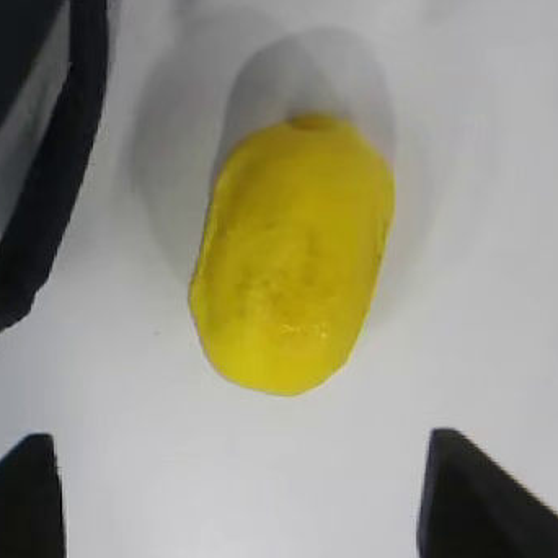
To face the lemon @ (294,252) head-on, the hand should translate 1.6 centimetres right and 0.7 centimetres up.
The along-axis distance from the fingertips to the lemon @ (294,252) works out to 8.5 centimetres.
